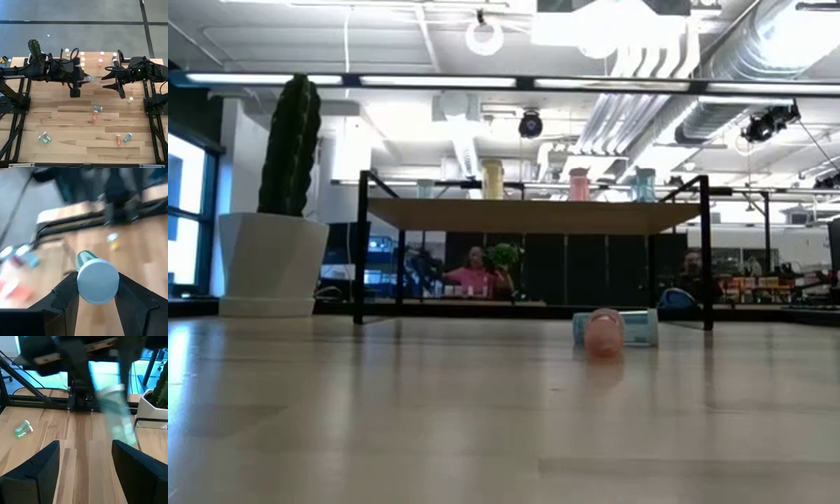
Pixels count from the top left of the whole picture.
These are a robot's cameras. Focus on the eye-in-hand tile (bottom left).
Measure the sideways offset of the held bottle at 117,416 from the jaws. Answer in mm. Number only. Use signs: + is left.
-35
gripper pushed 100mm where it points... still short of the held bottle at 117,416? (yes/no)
no
